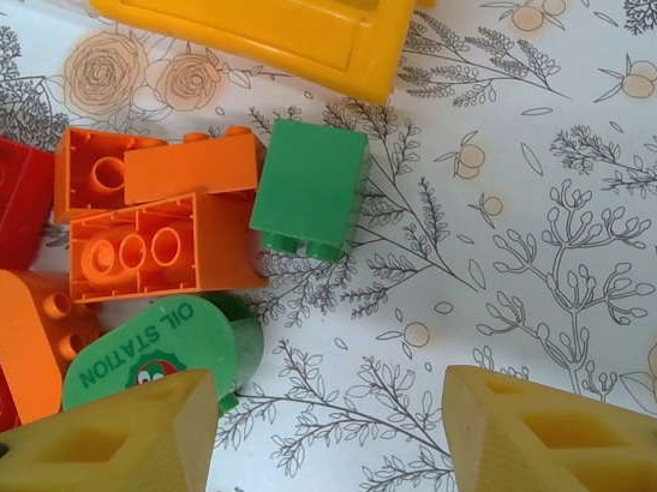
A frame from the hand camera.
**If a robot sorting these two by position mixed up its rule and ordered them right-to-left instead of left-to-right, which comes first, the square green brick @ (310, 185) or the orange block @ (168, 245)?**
The square green brick

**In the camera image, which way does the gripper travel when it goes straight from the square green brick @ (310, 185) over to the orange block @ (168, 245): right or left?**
Left

